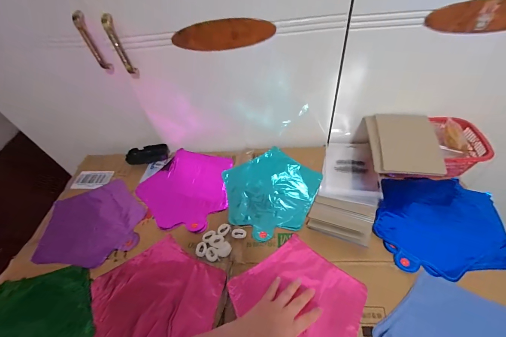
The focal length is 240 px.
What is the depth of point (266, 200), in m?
0.572
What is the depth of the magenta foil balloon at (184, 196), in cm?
60.6
